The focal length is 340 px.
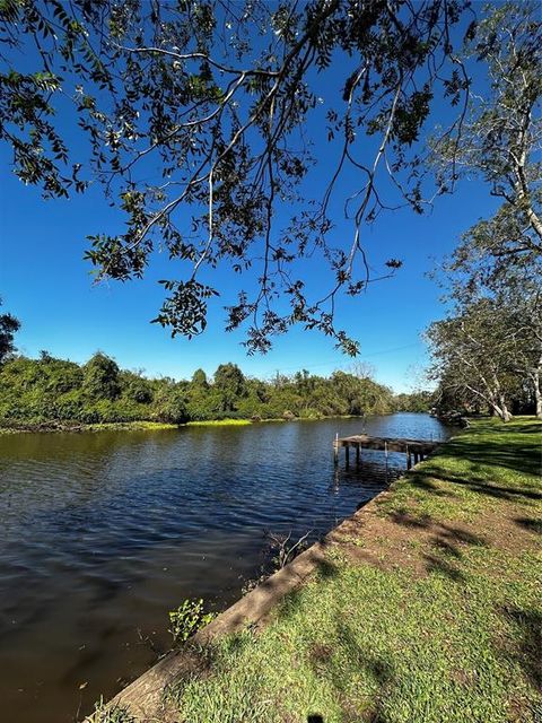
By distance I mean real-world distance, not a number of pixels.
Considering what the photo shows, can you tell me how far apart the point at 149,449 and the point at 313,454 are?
11.9 m

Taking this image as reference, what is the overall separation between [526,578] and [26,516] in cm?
1221

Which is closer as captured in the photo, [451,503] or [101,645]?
[101,645]

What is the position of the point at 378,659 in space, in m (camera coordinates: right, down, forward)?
(0.78, 2.14, 2.48)

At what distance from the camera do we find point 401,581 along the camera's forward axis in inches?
138

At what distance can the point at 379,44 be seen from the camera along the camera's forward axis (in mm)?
3465

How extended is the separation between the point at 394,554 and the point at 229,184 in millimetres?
4771

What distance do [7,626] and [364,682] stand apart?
568cm

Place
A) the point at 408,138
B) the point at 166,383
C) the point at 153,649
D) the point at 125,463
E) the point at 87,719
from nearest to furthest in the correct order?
the point at 87,719 → the point at 408,138 → the point at 153,649 → the point at 125,463 → the point at 166,383

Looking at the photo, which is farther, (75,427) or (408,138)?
(75,427)

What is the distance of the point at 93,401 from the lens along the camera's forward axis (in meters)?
42.0

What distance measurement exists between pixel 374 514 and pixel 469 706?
3.69 m

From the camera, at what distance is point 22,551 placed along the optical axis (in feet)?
26.0

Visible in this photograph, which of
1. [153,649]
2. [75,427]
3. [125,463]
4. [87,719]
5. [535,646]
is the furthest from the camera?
[75,427]

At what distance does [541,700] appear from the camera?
2117 mm

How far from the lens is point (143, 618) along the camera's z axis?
525 cm

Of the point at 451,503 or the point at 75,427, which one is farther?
the point at 75,427

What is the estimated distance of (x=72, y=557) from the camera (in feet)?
25.0

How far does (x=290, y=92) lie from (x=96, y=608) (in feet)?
24.7

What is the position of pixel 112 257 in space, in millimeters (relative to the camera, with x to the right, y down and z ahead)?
(-1271, -836, 2762)

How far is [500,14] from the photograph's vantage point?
7.11m

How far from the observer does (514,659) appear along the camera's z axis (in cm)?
244

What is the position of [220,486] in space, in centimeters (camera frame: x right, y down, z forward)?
(-211, 523, 1446)
